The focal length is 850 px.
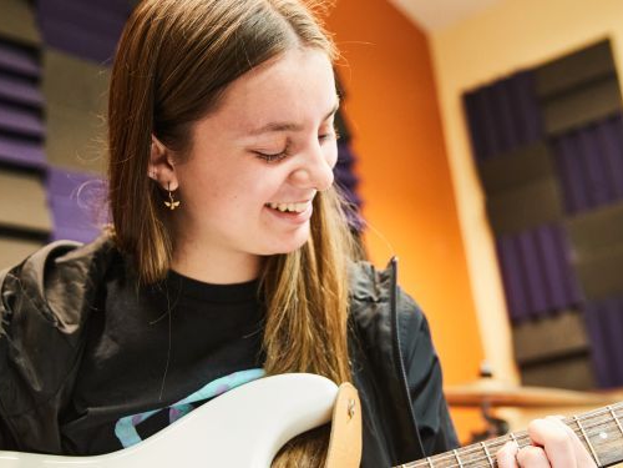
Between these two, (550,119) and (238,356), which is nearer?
(238,356)

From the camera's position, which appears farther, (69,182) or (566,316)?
(566,316)

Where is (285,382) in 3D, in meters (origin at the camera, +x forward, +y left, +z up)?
(1.17, 0.04, -0.20)

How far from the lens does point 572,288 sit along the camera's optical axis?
12.3 ft

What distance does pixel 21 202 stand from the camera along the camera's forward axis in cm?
219

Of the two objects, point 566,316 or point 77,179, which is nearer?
point 77,179

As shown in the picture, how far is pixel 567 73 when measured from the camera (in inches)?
154

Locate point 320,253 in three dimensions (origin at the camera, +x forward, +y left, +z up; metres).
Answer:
(1.37, -0.01, -0.03)

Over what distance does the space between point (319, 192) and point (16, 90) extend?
48.7 inches

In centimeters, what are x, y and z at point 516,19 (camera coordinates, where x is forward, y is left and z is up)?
(417, -100, 105)

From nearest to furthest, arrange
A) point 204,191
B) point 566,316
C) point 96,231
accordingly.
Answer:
point 204,191 < point 96,231 < point 566,316

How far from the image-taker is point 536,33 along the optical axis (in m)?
4.10

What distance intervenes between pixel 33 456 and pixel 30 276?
0.85 ft

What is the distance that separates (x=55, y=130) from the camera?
2329mm

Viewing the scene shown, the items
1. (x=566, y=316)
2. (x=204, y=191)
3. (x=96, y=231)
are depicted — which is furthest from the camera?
(x=566, y=316)

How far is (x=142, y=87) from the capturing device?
4.05ft

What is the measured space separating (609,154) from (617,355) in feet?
2.89

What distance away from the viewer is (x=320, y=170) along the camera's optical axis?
1201 mm

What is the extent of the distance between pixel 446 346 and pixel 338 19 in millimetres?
1494

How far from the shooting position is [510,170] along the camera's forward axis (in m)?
4.03

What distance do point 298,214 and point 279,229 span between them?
4cm

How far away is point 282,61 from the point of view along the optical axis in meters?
1.21

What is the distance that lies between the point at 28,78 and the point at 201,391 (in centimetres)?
138
